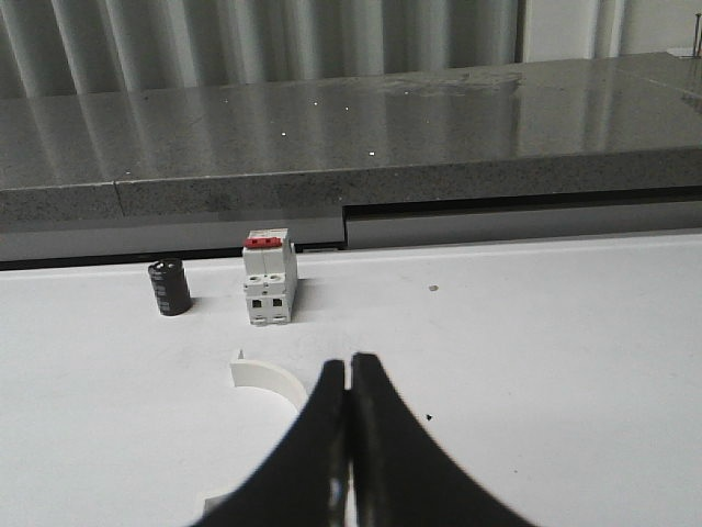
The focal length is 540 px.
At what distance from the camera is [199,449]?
0.353m

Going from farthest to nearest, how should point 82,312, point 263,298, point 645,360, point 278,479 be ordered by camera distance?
1. point 82,312
2. point 263,298
3. point 645,360
4. point 278,479

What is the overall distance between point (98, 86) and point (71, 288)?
0.637 metres

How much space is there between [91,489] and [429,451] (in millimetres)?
325

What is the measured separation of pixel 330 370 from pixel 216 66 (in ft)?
3.417

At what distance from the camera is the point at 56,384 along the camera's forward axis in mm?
428

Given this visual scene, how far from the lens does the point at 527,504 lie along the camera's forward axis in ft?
0.979

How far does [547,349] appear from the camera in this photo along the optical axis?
16.42 inches

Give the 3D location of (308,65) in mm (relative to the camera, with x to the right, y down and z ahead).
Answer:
(-73, -349, 1021)

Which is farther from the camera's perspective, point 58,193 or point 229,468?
point 58,193

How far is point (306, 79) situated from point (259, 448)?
824 mm

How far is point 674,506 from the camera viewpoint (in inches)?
11.39

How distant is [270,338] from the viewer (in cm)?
45.8

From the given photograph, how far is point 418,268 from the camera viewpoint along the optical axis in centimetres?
54.6

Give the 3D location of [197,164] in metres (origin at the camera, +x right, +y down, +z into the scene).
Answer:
(-0.163, -0.095, 0.592)

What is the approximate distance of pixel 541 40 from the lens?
1035mm

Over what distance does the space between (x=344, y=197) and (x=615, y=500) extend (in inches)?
13.94

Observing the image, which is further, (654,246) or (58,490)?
(654,246)

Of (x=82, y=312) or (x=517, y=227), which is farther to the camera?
(x=517, y=227)

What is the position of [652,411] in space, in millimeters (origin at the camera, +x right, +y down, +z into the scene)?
(197, 104, 353)

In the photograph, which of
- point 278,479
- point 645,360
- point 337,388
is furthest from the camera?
point 645,360

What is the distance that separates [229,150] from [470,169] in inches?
10.98

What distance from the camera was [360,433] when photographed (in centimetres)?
8.8
